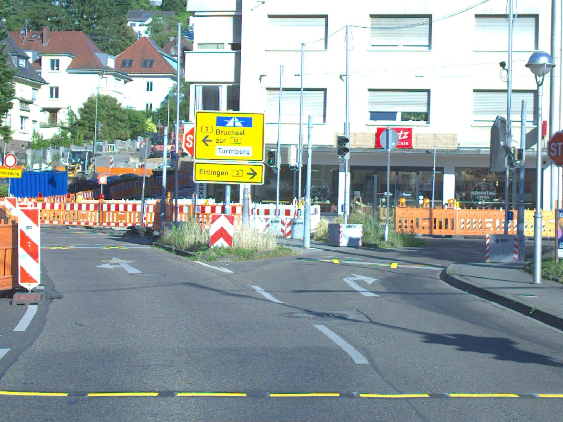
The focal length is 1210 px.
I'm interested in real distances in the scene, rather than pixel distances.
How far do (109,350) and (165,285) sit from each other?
8.25m

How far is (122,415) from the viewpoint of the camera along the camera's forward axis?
824 centimetres

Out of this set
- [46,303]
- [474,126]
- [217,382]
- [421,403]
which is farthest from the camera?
[474,126]

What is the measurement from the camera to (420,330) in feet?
44.7

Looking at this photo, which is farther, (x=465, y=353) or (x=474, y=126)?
(x=474, y=126)

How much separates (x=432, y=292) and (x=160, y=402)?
1138 centimetres

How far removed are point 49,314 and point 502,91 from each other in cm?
3579

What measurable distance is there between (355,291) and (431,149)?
93.8 feet

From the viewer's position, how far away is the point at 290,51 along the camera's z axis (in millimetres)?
49527

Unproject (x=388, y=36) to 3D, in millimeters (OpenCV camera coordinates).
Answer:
(4372, -7063, 48986)

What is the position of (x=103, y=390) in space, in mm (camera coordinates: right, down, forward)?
(-1376, 1381, 9308)

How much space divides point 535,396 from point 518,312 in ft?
22.4

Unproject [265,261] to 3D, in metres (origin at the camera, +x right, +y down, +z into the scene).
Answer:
(-0.35, 1.10, 26.26)

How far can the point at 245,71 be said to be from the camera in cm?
5047

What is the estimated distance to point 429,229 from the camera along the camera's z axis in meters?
42.3

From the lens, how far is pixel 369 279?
69.8ft

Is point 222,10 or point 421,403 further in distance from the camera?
point 222,10

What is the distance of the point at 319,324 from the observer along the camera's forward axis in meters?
14.1

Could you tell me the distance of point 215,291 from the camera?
18.7m

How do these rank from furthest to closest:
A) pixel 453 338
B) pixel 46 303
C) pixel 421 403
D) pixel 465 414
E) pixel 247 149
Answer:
pixel 247 149, pixel 46 303, pixel 453 338, pixel 421 403, pixel 465 414

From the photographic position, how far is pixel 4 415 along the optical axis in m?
8.21

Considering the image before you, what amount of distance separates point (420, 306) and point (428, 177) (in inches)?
1280
